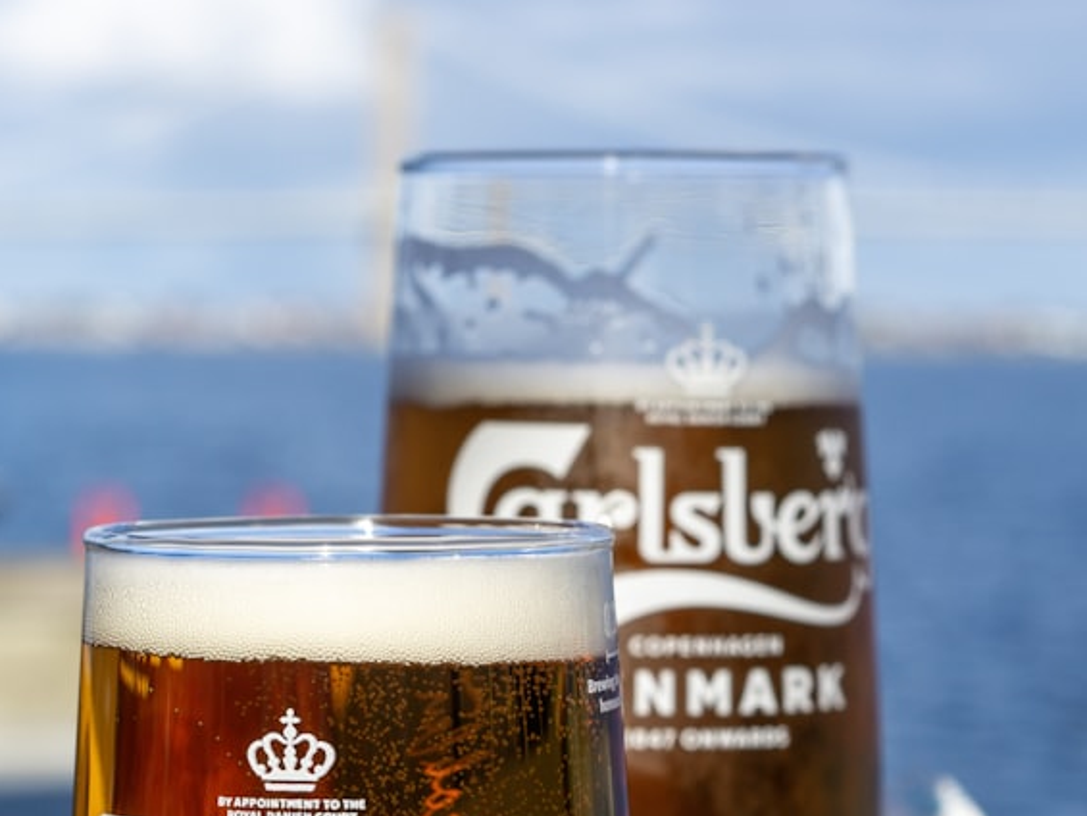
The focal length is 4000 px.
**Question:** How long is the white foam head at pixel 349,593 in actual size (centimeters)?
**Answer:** Approximately 6.9 centimeters

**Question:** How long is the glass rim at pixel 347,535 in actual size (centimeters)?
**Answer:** Approximately 7.2 centimeters

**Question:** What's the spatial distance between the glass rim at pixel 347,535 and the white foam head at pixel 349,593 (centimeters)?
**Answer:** Approximately 3.9 centimeters

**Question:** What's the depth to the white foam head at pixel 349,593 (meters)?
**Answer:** Approximately 0.521 meters

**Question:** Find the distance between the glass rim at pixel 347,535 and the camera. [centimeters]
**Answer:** Approximately 55.9 centimeters

